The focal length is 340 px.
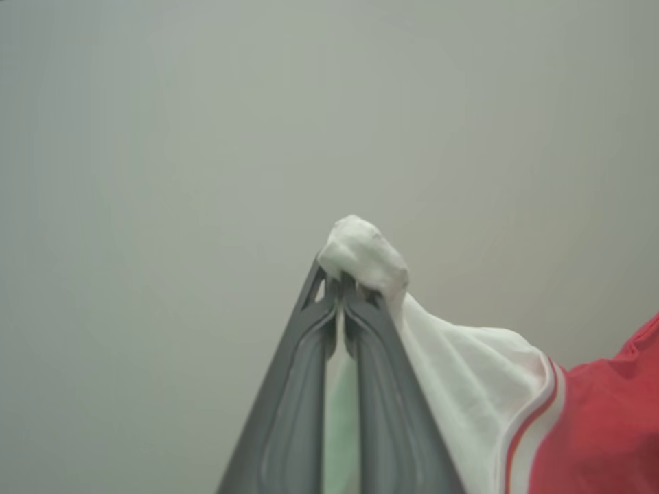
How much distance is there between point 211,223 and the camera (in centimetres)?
46.2

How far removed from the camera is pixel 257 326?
0.487m

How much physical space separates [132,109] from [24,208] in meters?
0.209

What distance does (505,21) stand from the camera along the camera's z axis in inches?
19.05

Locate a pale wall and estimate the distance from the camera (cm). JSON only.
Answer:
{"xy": [162, 171], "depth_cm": 45.9}

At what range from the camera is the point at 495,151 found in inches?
18.89

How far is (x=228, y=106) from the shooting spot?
46.2 centimetres

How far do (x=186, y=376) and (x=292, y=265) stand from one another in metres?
0.212

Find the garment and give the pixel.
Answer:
(471,384)

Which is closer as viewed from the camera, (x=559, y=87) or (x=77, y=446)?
(x=77, y=446)

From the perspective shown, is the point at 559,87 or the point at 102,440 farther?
the point at 559,87

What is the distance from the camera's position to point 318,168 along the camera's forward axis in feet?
1.550

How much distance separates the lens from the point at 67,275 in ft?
1.470

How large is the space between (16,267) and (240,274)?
1.031ft

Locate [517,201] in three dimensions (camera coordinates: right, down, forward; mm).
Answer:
(274, -67, 483)

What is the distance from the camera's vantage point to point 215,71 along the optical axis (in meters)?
0.462

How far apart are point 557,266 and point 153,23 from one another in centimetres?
68.9

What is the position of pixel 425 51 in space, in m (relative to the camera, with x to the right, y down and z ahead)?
(0.141, -0.288, 0.476)
